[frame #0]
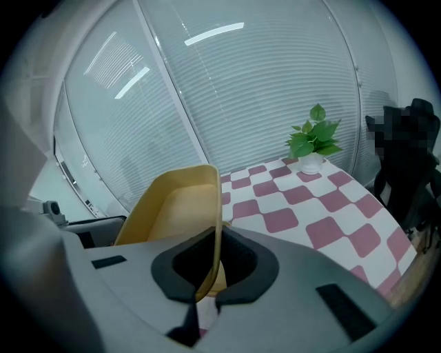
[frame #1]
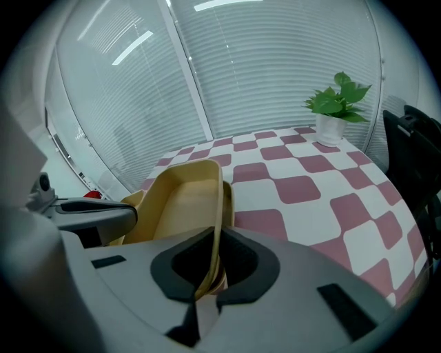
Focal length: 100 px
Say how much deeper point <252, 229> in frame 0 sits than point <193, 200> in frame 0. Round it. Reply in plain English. About 9 cm further away.
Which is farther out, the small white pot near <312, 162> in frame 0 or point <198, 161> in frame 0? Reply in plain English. Point <198, 161> in frame 0.
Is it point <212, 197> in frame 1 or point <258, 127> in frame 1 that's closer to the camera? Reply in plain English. Point <212, 197> in frame 1, it seems.
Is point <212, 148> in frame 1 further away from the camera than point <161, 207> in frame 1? yes
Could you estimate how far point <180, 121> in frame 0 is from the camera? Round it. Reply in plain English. Its depth is about 46 cm.
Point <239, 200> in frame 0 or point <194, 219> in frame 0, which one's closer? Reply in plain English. Looks like point <194, 219> in frame 0.
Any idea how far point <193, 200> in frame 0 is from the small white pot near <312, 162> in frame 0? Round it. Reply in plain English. About 37 cm, straight-line.
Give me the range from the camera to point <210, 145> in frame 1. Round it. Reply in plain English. Around 43 cm.
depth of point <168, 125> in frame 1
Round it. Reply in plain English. The camera is 47 cm from point <168, 125> in frame 1.
